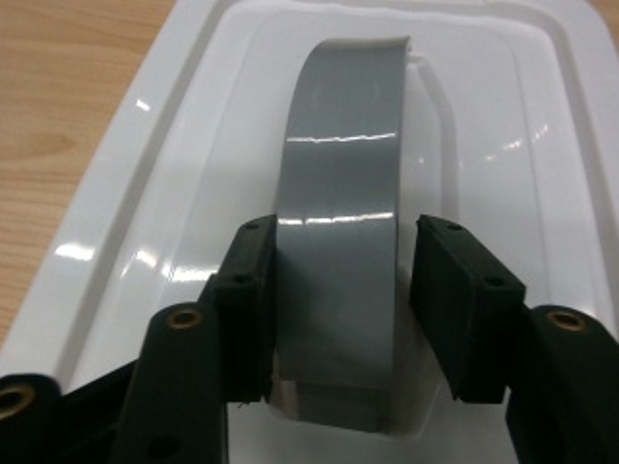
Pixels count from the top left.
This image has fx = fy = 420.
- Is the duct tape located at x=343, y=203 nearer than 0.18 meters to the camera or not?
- yes
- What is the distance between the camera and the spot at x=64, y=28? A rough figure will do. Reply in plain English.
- Its depth is about 0.18 meters.
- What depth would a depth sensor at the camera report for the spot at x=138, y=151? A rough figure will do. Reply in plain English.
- Roughly 0.14 meters from the viewpoint.
